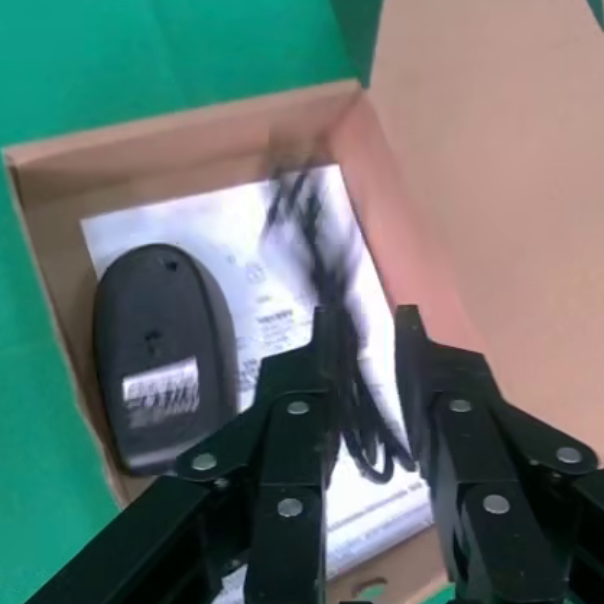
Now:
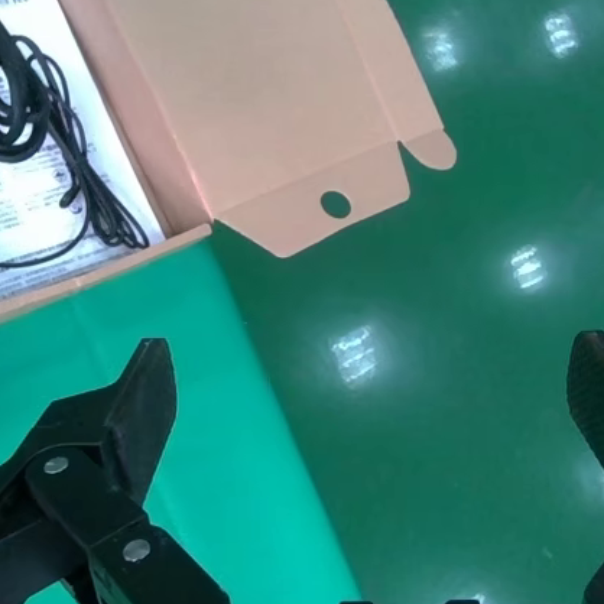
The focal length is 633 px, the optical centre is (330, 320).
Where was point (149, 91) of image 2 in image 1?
[467, 337]
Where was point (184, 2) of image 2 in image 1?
[508, 220]
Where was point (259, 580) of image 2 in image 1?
out of view
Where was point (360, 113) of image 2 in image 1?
out of view
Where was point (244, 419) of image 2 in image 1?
out of view
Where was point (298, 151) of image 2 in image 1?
out of view
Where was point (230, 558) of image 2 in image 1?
out of view
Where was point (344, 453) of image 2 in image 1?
out of view
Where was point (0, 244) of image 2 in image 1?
hidden
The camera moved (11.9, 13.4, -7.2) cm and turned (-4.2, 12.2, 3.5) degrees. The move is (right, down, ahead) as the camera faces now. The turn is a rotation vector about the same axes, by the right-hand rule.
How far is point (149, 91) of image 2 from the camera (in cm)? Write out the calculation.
In image 1: (467, 337)
Lens distortion: small
With the camera's turn undone = (467, 337) rotated by (4.2, -12.2, -3.5) degrees = (330, 286)
Shift in y = 286 - 91 = 195 px
Pixels from centre = 286 - 320 = -34 px
Depth = (focal length * move down - pixels from centre * move ahead) / shift = (633 * 13.4 - (-34) * (-7.2)) / 195 = (8482.2 - 244.8) / 195 = 8237.4 / 195 = 42.2 cm
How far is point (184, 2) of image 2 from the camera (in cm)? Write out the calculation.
In image 1: (508, 220)
Lens distortion: small
With the camera's turn undone = (508, 220) rotated by (4.2, -12.2, -3.5) degrees = (363, 170)
Shift in x = 363 - 184 = 179 px
Pixels from centre = 363 - 330 = 33 px
Depth = (focal length * move right - pixels from centre * move ahead) / shift = (633 * 11.9 - 33 * (-7.2)) / 179 = (7532.7 - (-237.6)) / 179 = 7770.3 / 179 = 43.4 cm
